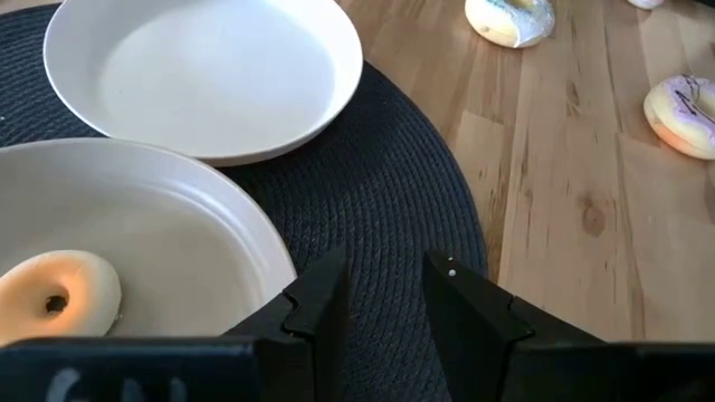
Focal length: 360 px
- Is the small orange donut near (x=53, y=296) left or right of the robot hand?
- Left
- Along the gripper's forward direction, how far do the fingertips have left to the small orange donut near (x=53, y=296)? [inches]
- Approximately 1.3 in
